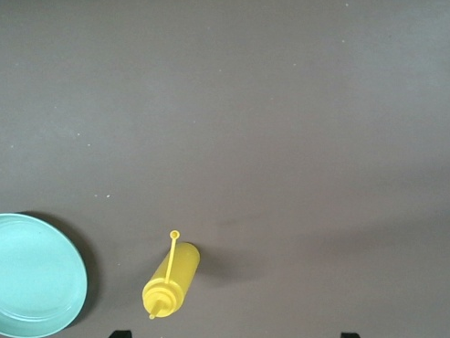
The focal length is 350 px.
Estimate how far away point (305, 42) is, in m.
0.476
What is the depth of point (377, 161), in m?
0.513
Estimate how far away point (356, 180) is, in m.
0.518
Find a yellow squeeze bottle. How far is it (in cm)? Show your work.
Position in the image: (166, 288)
Opposite edges: (156, 271), (188, 286)
Size in the image = √((188 - 156)² + (286 - 271)²) = 35 px
True size ≈ 4.3 cm
Depth = focal length × true size / size in the image = 350 × 4.3 / 35 = 43.0 cm
